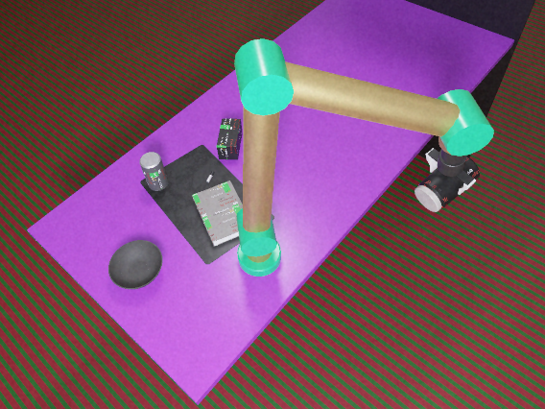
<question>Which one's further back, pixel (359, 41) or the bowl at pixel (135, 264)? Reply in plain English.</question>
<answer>Pixel (359, 41) is the more distant one.</answer>
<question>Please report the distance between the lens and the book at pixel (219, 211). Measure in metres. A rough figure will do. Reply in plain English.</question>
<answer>About 1.5 m from the camera.</answer>
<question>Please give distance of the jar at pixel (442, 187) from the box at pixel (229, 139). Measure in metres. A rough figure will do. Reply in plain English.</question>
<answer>0.7 m</answer>
